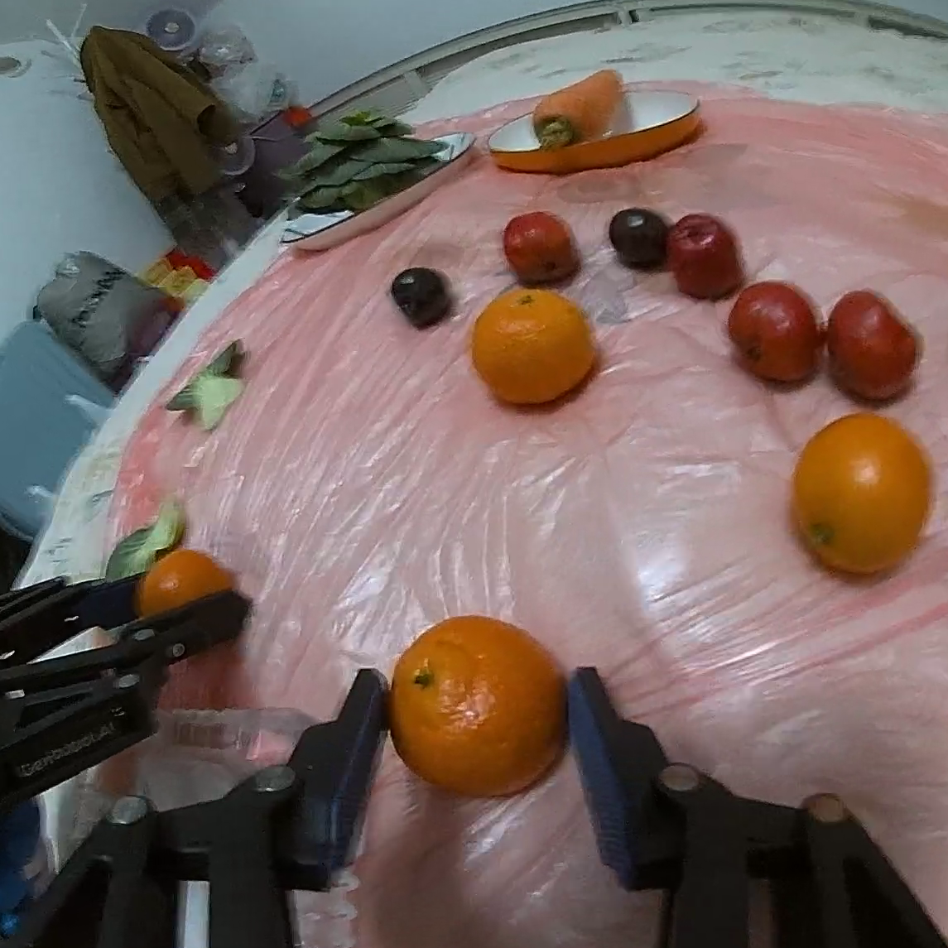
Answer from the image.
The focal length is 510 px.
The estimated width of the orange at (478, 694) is 39 mm.
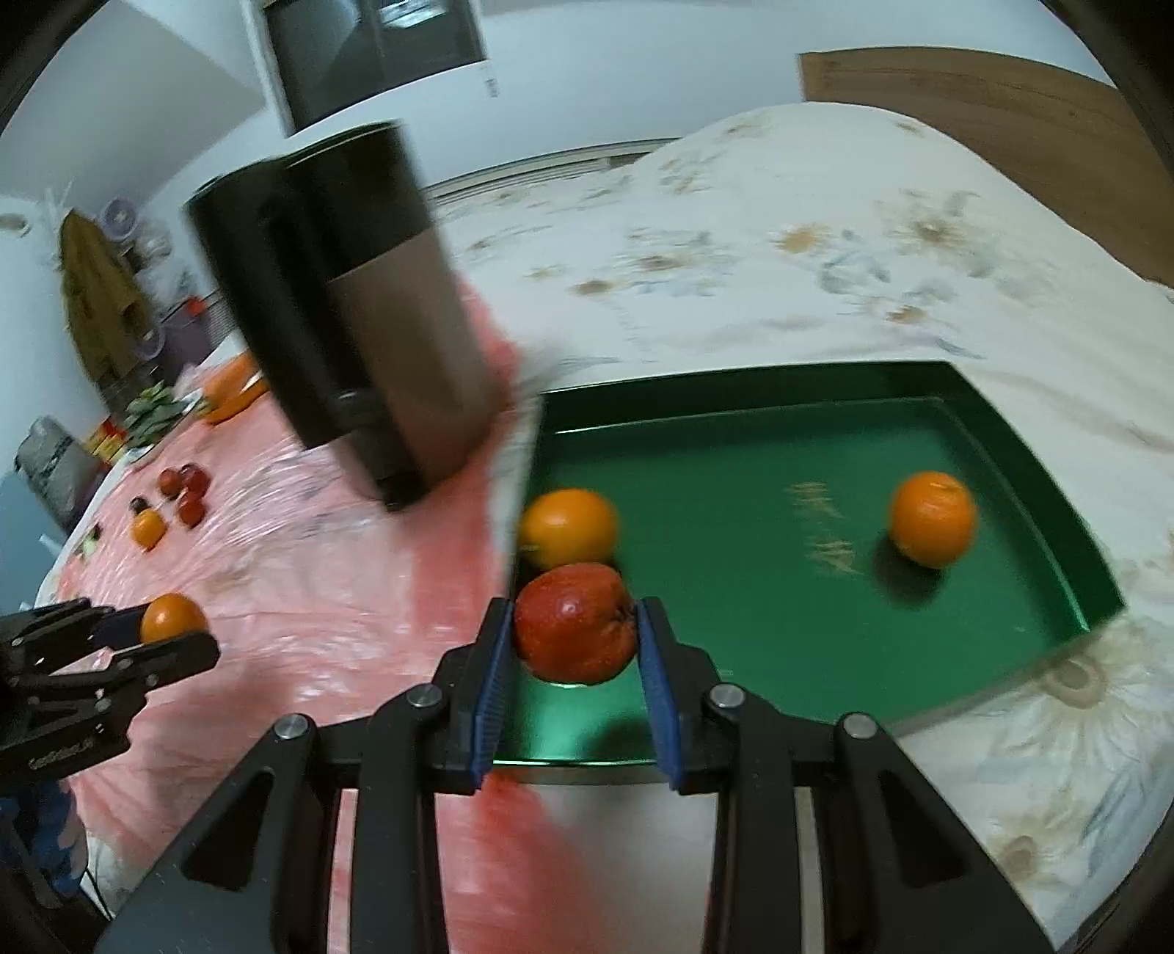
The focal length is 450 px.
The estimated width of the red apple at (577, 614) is 30 mm.
